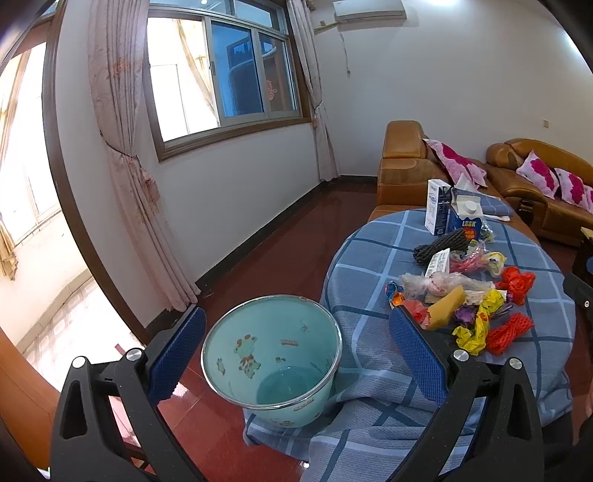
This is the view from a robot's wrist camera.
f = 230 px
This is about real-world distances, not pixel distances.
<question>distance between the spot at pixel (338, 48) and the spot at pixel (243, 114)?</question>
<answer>The Euclidean distance from the spot at pixel (338, 48) to the spot at pixel (243, 114) measures 165.0 cm.</answer>
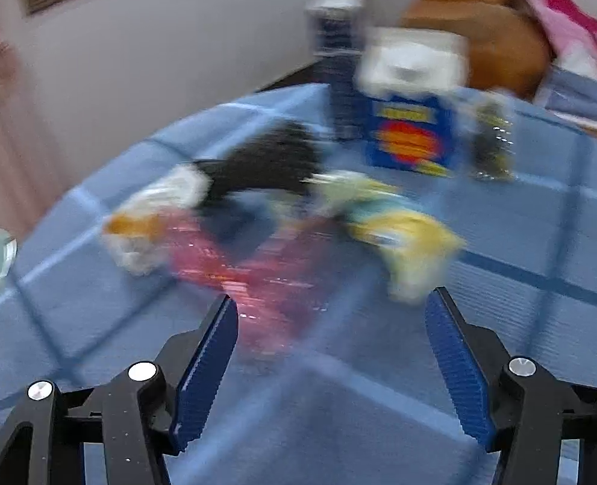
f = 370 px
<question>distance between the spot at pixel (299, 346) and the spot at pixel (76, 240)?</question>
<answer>The Euclidean distance from the spot at pixel (299, 346) to the spot at pixel (76, 240) measures 22.3 cm.</answer>
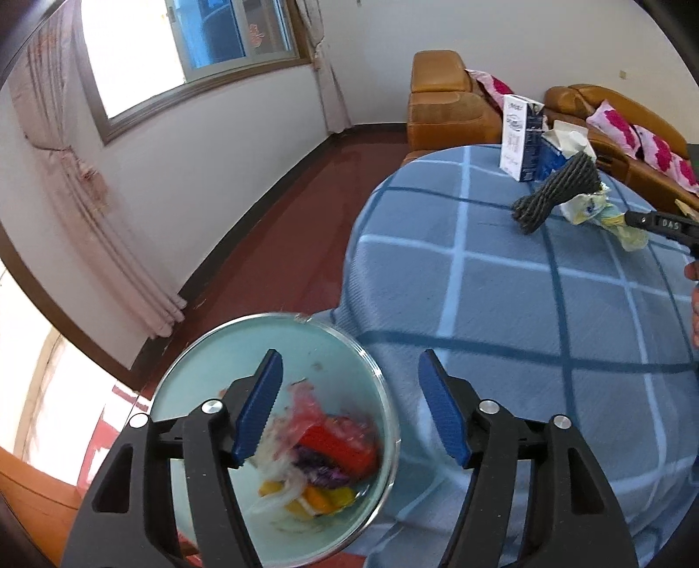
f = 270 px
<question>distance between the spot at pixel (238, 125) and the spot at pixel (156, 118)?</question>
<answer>The Euclidean distance from the spot at pixel (238, 125) to the spot at pixel (156, 118) measures 56.3 cm.</answer>
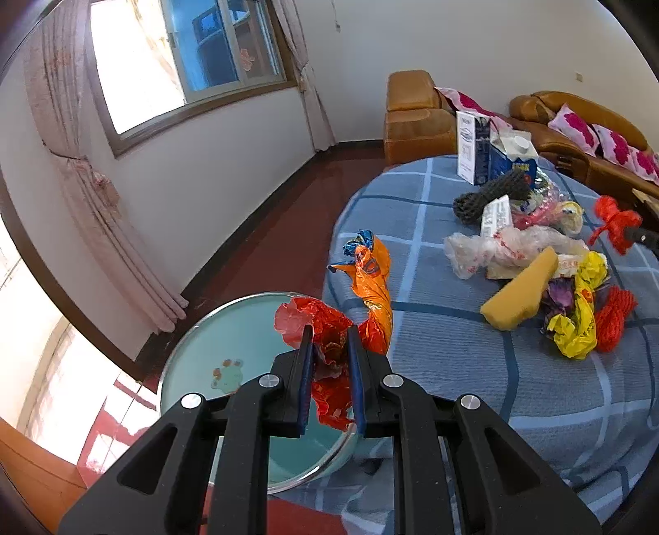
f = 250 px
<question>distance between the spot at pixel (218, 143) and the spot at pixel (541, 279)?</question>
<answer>The Euclidean distance from the spot at pixel (218, 143) to the spot at pixel (541, 279) measures 159.9 cm.</answer>
